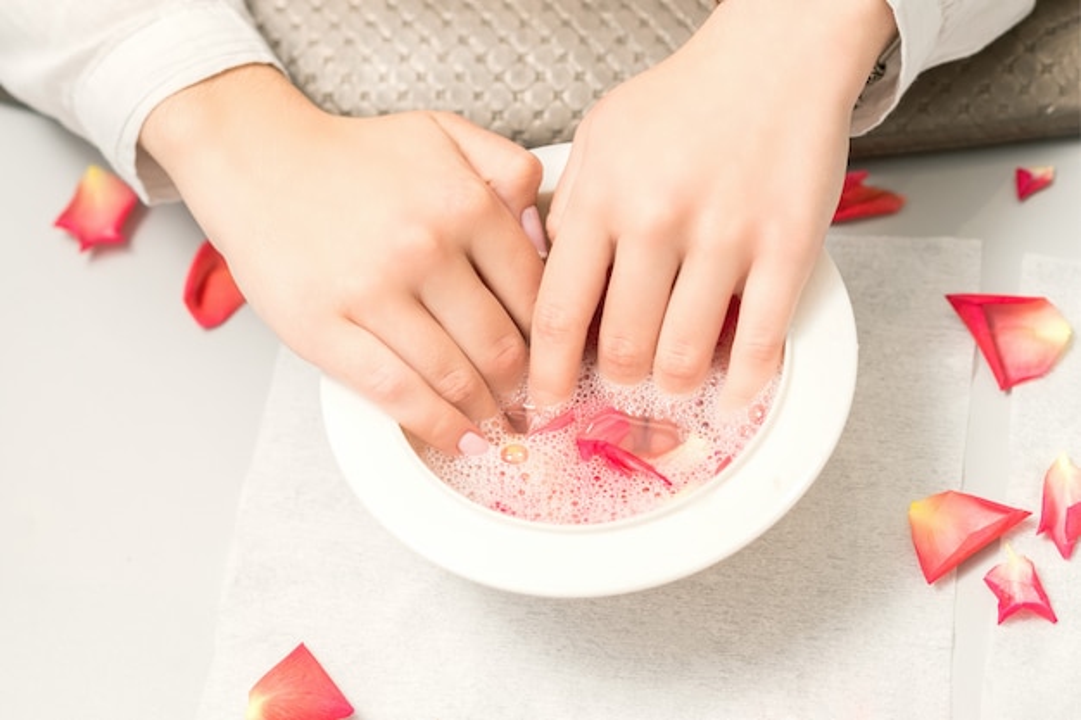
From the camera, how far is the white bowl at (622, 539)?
About 25.1 in

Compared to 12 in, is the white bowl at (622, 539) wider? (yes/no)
No

